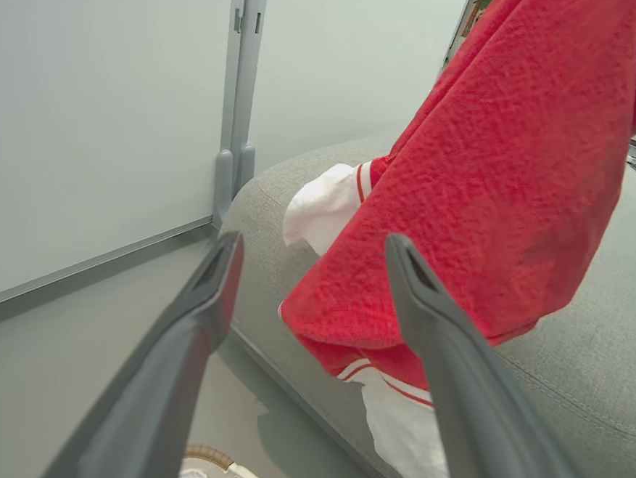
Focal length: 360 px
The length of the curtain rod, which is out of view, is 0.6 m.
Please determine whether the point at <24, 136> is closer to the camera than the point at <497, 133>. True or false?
false
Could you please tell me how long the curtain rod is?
The curtain rod is 0.6 m long.
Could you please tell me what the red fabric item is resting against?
It is resting against a grey upholstered surface.
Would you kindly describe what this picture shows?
A gripper's two fingers are near a piece of red fabric with white parts and striped trim, draped over a grey cushioned surface beside pale panels.
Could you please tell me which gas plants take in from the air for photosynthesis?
Plants take in carbon dioxide for photosynthesis.
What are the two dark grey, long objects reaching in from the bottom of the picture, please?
The gripper's fingers
